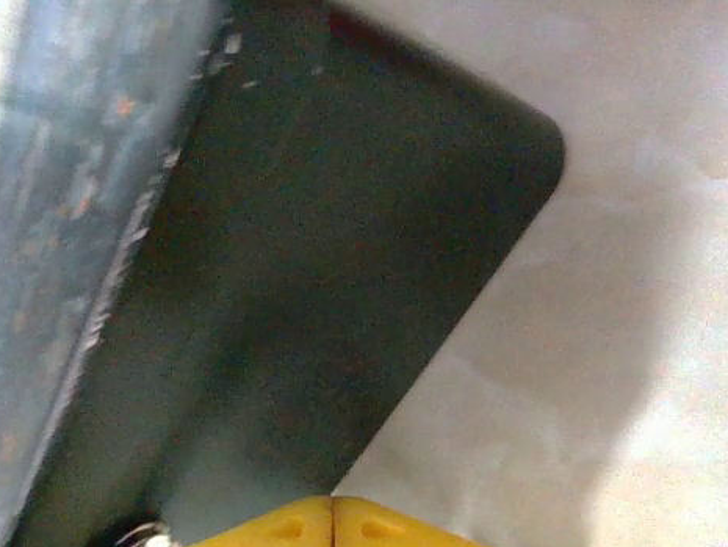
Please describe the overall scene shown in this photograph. The photograph shows a dark, flat panel with a rounded corner set against a pale, unevenly lit surface. A worn, bluish-grey surface with scuffed edges runs along the left side. Part of a shiny object appears near the lower left.
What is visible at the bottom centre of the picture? It is a pair of yellow gripper fingers meeting along a vertical seam.
From where this photo was taken, how far away is the spot at (368, 72), in cm? The camera is 8.7 cm from the spot at (368, 72).
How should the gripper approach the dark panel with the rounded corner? The gripper should approach slowly and avoid striking the panel, as its fingers already appear close to the panel's edge.
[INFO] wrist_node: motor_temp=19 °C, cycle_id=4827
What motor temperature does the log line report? The log line reports a motor temperature of 19 °C.
closer to camera: the spot at (401, 337) or the point at (35, 226)? The point at (35, 226) is in front.
